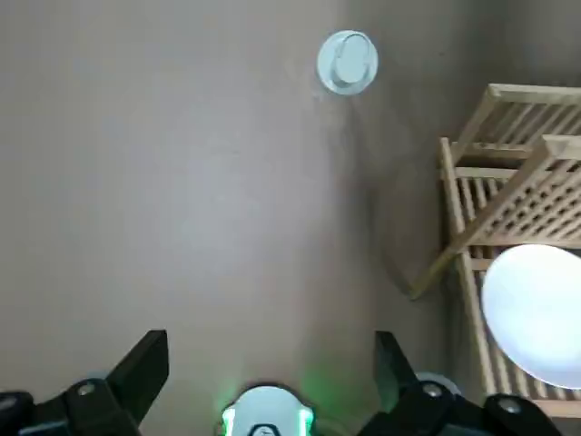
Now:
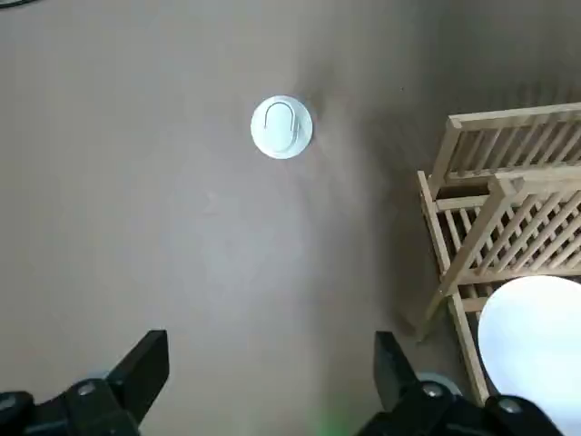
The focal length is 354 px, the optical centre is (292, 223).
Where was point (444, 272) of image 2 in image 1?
[458, 231]
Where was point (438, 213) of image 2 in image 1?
[457, 179]
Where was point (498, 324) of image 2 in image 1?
[500, 283]
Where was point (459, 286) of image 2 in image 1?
[470, 246]
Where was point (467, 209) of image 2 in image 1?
[483, 179]
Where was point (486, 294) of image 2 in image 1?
[490, 257]
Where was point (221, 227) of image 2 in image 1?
[244, 166]
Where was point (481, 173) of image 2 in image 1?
[502, 146]
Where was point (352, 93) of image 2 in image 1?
[394, 50]
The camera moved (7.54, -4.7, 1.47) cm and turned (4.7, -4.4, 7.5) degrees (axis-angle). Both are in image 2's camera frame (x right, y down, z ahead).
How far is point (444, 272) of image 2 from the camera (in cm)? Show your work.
Match in image 1: (458, 231)
Lens distortion: small
With the camera's turn undone = (458, 231) rotated by (-4.7, 4.4, -7.5) degrees = (494, 236)
Shift in x = 494 - 444 = 50 px
Pixels from centre = 494 - 292 = 202 px
Depth = (focal length × move right - pixels from centre × move ahead) / shift = (354 × 7.54 - 202 × 1.47) / 50 = (2669.16 - 296.94) / 50 = 2372.22 / 50 = 47.4 cm
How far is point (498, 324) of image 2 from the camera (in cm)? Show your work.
Match in image 1: (500, 283)
Lens distortion: small
With the camera's turn undone = (500, 283) rotated by (-4.7, 4.4, -7.5) degrees = (550, 286)
Shift in x = 550 - 498 = 52 px
Pixels from centre = 550 - 292 = 258 px
Depth = (focal length × move right - pixels from centre × move ahead) / shift = (354 × 7.54 - 258 × 1.47) / 52 = (2669.16 - 379.26) / 52 = 2289.9 / 52 = 44.0 cm
